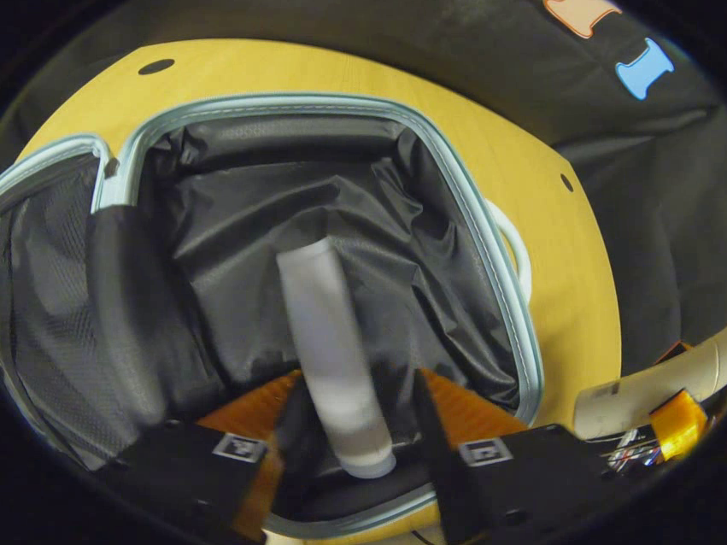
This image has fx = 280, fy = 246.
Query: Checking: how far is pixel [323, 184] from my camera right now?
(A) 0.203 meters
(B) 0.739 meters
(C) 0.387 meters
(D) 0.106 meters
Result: (A)
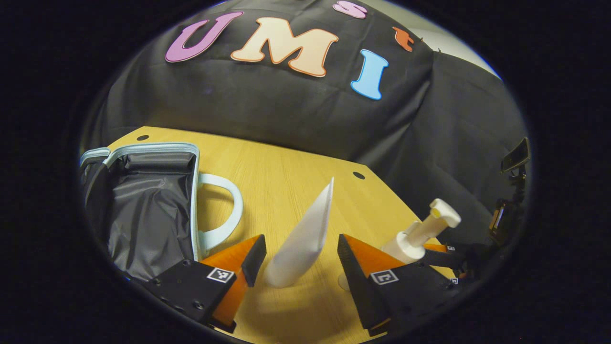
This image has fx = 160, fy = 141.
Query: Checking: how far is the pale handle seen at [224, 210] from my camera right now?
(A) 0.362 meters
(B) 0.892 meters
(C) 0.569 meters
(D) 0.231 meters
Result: (D)
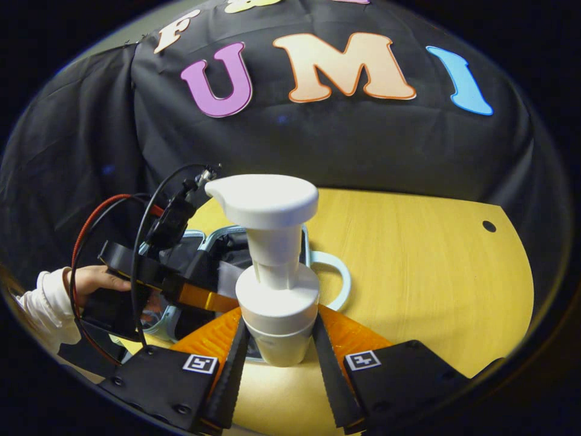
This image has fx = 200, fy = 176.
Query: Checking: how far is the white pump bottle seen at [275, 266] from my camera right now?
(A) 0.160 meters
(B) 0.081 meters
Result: (B)
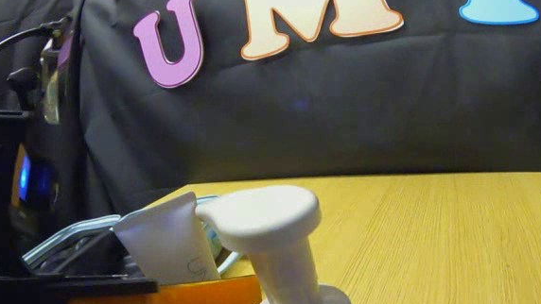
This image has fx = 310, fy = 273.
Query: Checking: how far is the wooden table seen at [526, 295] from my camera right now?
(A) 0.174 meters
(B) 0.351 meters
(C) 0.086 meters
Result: (A)
